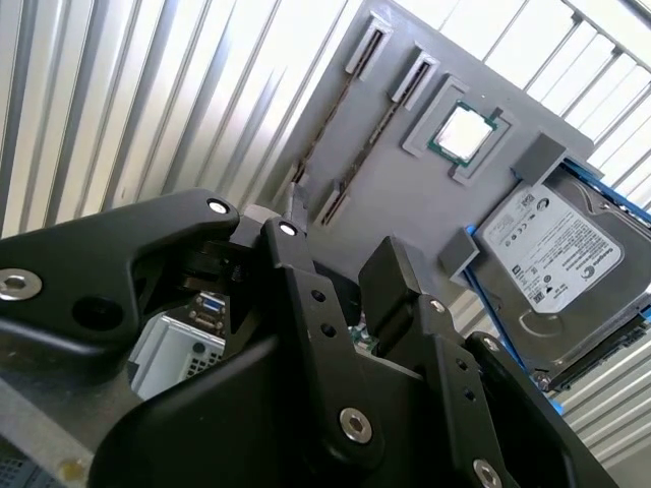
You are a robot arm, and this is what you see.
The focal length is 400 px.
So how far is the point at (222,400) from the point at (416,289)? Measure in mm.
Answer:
79 mm.
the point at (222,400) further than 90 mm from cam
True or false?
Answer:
False.
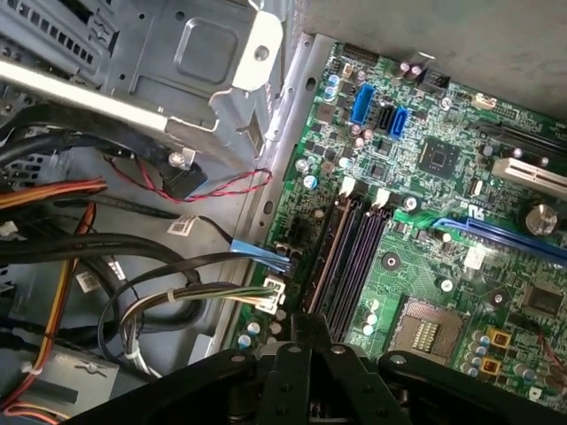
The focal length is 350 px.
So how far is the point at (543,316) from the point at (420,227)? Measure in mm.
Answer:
104 mm.
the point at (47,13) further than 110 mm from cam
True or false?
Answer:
True.
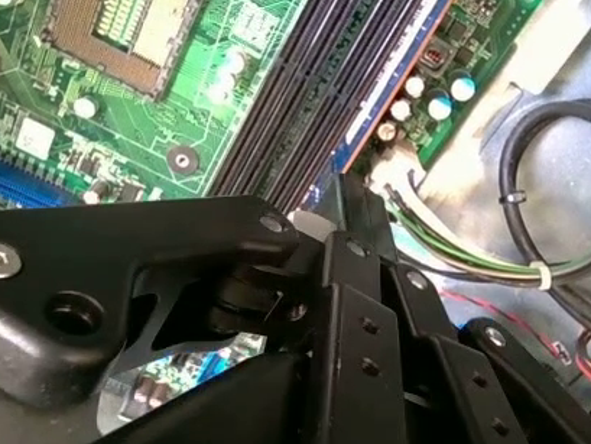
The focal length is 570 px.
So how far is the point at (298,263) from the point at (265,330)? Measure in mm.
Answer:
15 mm.
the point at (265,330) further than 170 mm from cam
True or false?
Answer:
False.
